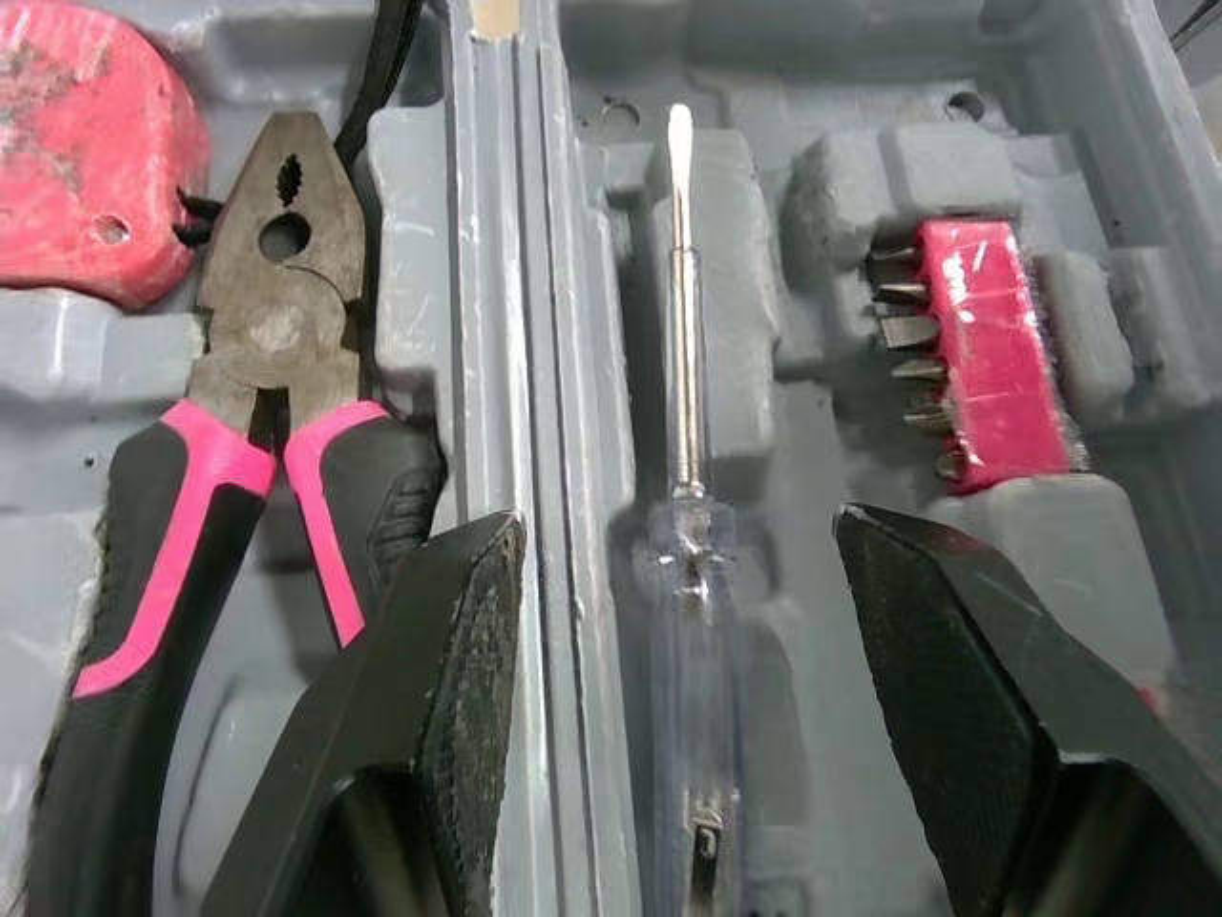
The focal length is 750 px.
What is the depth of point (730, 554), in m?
0.113
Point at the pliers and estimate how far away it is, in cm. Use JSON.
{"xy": [281, 287], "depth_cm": 12.1}
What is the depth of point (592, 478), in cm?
11.5
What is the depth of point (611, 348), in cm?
12.1
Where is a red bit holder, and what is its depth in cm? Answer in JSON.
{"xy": [995, 409], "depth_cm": 11.8}
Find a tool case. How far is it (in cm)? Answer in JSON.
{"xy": [569, 109], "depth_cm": 13.4}
